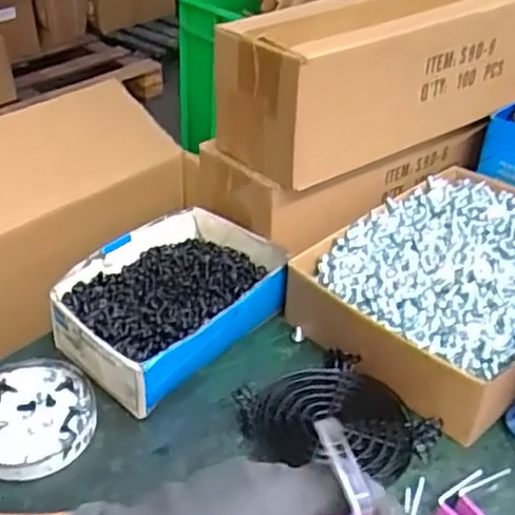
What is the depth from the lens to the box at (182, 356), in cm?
50.6
